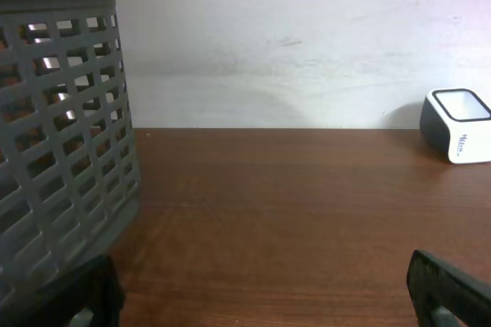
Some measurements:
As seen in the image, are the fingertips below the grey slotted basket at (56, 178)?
Yes.
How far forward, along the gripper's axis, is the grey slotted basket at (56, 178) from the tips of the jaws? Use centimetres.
Still 16.0 centimetres.
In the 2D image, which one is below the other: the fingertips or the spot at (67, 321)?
The spot at (67, 321) appears below the fingertips in the 2D image.
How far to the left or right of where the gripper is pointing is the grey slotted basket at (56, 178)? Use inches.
About 7.4 inches left.
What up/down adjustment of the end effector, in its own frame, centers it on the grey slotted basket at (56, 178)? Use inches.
Go 2.2 inches down.
